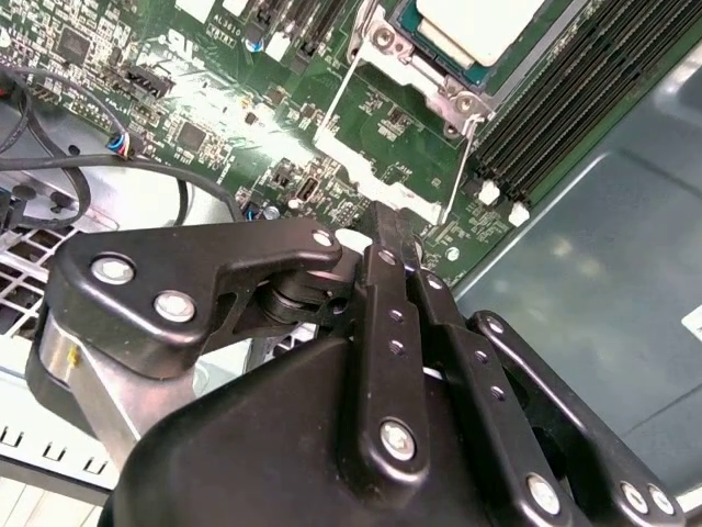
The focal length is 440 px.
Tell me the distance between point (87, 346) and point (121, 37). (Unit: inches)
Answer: 6.6
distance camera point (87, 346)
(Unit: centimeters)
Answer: 6.9
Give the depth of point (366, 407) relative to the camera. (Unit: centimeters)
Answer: 6.5
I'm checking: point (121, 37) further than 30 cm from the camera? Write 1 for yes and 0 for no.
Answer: 0
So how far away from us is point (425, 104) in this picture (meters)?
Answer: 0.201
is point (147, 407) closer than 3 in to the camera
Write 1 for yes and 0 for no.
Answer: 1
